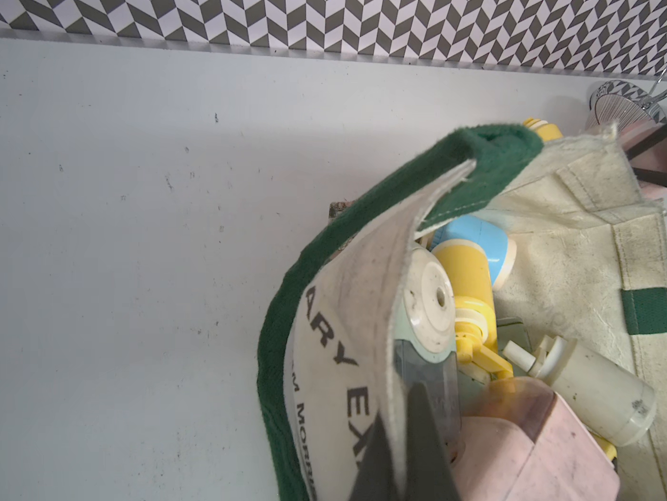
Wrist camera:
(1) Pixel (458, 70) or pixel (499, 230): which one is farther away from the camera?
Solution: pixel (458, 70)
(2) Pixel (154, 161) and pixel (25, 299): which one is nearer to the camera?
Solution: pixel (25, 299)
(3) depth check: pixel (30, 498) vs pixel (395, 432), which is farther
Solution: pixel (30, 498)
